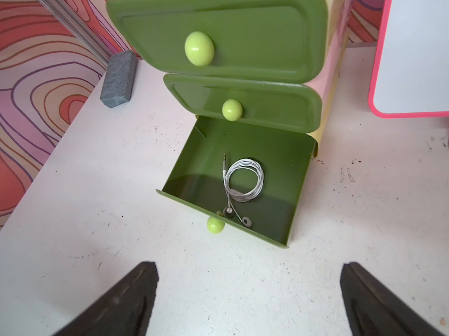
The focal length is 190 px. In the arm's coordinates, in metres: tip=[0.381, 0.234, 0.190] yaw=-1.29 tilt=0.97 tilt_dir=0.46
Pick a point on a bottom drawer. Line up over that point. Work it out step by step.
Bottom drawer: at (281, 149)
Spot straight below the gripper: (287, 273)
Error right in the image ≈ 0.004 m
Error up in the image ≈ 0.166 m
Image right, in the arm's axes = (cos(yaw), sin(yaw)) = (cos(-1.29), sin(-1.29)) = (0.277, -0.961)
Image up, in the arm's axes = (-sin(yaw), cos(yaw)) = (0.961, 0.277)
Move = error right × image right + error up × image up = 0.004 × (0.277, -0.961) + 0.166 × (0.961, 0.277) = (0.161, 0.042) m
Target = tip + move = (0.381, 0.234) + (0.161, 0.042) = (0.542, 0.276) m
Distance to move = √(0.161² + 0.042²) = 0.166 m
Lined up to begin with (within 0.02 m)? 0.166 ≥ 0.02, so no
